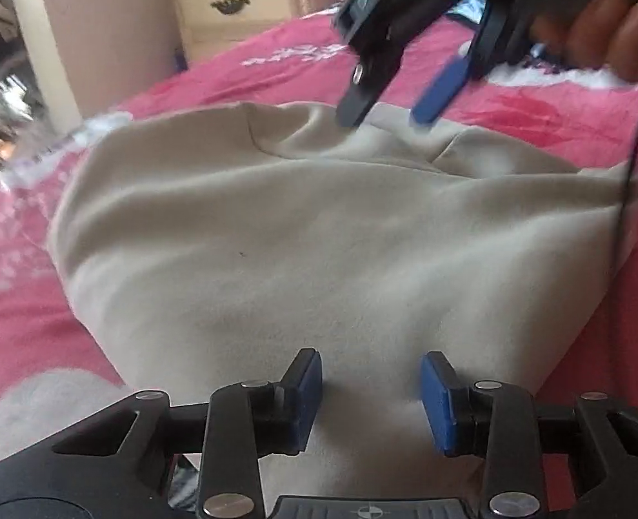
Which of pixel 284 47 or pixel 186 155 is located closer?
pixel 186 155

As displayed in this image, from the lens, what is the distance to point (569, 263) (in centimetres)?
16.1

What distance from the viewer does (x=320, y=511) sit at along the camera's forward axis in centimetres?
6.3

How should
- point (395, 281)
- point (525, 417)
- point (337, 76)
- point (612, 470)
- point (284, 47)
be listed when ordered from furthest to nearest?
point (284, 47)
point (337, 76)
point (395, 281)
point (525, 417)
point (612, 470)

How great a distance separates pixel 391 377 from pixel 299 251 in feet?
0.23

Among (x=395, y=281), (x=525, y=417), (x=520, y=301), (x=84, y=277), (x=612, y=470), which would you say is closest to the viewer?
(x=612, y=470)

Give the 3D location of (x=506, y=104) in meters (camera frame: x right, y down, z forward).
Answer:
(0.172, -0.145, 0.407)

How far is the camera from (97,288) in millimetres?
201

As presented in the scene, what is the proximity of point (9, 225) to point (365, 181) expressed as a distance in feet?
1.09

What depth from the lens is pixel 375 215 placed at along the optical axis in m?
0.21

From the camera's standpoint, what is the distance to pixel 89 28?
1.28 metres

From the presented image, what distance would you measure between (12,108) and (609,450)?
2.06m

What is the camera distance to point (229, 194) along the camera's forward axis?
8.83 inches

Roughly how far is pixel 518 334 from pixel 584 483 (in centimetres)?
8.2

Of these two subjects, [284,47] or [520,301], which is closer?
[520,301]

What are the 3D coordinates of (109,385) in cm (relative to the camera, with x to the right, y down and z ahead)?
(-10.9, 6.4, 22.5)

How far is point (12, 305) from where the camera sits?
0.927ft

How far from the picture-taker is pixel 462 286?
16.9cm

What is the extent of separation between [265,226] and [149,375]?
83 mm

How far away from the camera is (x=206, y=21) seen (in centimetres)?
130.4

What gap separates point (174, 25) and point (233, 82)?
117.5 centimetres

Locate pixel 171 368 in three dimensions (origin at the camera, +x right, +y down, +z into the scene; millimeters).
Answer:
(-53, 39, 164)

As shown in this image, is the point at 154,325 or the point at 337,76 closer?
the point at 154,325
